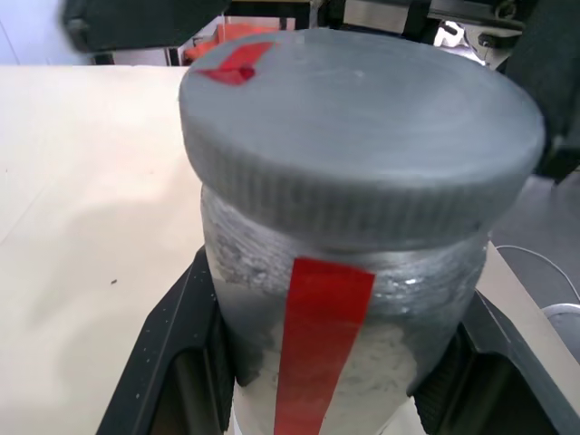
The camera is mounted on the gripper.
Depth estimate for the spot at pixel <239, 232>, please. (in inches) Approx. 2.1 inches.
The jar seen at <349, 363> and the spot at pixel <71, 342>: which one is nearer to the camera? The jar seen at <349, 363>.
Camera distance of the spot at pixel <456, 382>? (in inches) Approx. 2.4 inches.
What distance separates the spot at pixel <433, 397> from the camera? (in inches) Approx. 2.6 inches.
